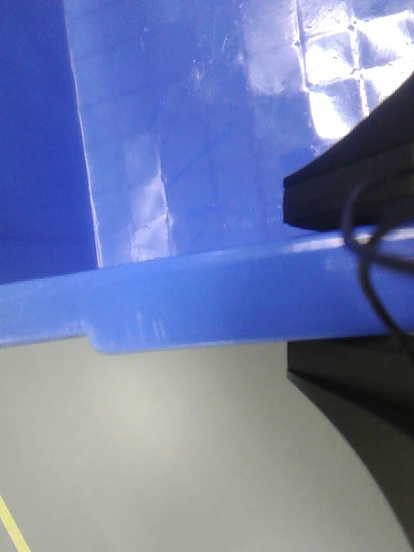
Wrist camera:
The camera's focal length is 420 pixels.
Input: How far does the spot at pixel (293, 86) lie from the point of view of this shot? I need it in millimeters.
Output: 253 mm.
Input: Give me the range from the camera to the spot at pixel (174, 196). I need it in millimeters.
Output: 275 mm.
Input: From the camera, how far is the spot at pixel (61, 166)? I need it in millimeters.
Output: 266 mm.
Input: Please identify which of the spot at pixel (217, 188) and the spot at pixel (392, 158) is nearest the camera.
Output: The spot at pixel (392, 158).
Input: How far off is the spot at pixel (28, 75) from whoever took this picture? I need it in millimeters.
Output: 252 mm.
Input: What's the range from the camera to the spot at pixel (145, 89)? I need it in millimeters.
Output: 284 mm.
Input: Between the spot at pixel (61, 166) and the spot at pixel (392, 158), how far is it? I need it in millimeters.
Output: 231 mm.
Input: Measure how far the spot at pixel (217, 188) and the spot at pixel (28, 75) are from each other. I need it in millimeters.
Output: 129 mm.
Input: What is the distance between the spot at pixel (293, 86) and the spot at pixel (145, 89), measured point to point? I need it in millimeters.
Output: 96 mm.
